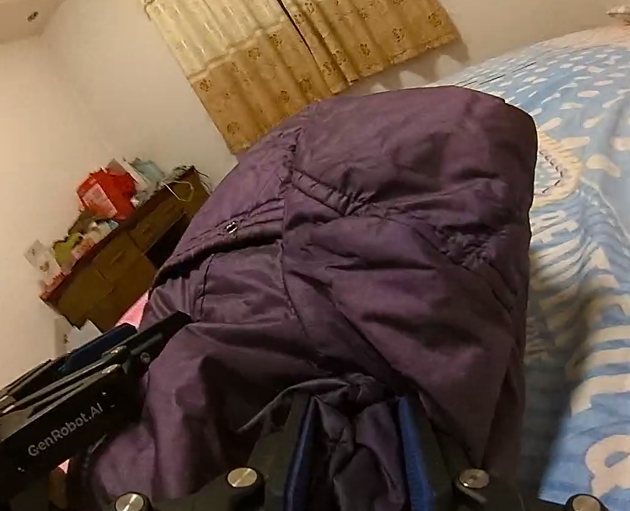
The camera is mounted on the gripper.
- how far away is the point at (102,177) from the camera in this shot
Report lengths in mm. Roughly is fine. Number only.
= 1936
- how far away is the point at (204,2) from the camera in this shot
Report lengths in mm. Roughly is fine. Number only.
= 1698
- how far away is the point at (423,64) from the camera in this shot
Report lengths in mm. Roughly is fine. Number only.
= 1681
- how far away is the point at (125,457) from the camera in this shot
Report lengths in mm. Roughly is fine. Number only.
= 105
